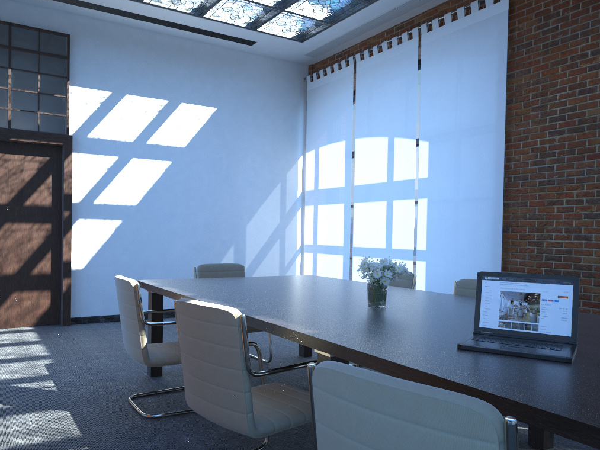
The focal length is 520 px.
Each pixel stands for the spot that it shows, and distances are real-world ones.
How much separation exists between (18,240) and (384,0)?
17.4 feet

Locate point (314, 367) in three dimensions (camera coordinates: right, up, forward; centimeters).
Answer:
(4, -37, 136)

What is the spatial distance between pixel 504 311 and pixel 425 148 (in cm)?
440

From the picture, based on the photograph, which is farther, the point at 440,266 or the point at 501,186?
the point at 440,266

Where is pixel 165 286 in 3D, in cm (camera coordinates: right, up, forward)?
(-103, -48, 402)

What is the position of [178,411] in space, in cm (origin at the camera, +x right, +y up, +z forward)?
(-82, -126, 349)

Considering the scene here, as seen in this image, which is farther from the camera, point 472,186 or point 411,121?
point 411,121

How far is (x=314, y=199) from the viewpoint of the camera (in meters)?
8.35

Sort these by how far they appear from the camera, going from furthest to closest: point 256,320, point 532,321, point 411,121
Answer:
point 411,121, point 256,320, point 532,321

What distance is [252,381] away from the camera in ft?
14.2

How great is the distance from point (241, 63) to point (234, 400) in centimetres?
670

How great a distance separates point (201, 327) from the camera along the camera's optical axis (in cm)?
233

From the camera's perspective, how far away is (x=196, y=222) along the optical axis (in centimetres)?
768

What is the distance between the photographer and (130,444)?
9.81 feet

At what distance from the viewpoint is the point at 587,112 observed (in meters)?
4.76

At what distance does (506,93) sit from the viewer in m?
5.41

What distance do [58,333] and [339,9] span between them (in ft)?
17.0

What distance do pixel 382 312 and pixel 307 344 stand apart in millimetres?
795

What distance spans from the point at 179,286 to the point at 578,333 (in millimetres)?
2795

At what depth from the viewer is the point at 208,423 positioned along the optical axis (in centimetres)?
334

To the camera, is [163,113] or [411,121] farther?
[163,113]

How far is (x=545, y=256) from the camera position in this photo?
5.05m

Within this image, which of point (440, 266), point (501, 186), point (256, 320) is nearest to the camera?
point (256, 320)
